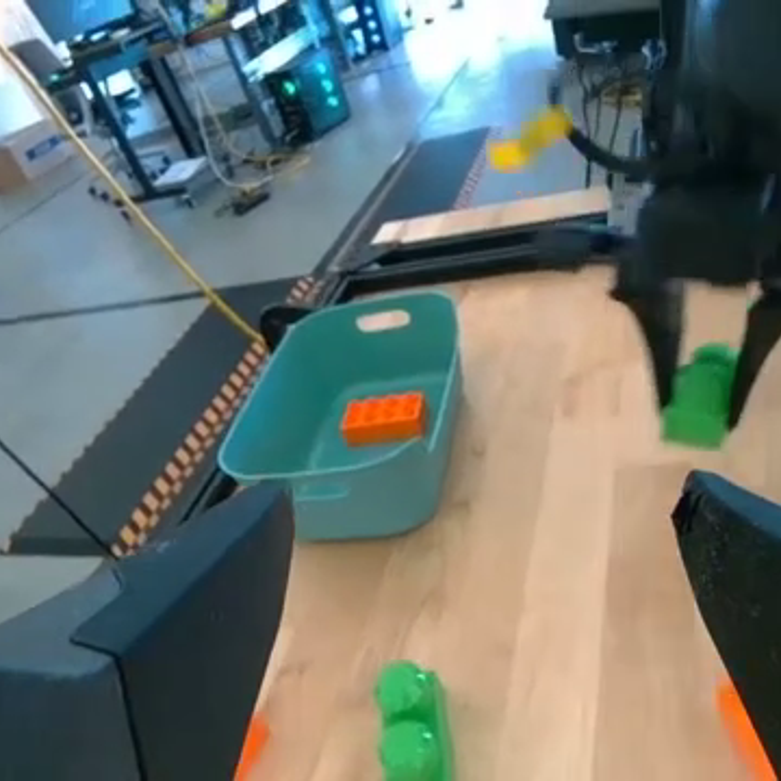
Vertical misalignment, gripper frame, to the green block at (408, 695): how much and which way? Reply in plain English.
Move 197 mm down.
How far away along the pointing direction is the green block at (408, 695) from the gripper fingertips? Reply in plain English.
174 mm.
Estimate the left/right move needed to align the gripper with the orange block at (385, 419). Reply in plain English.
Best guess: 41 mm to the left.
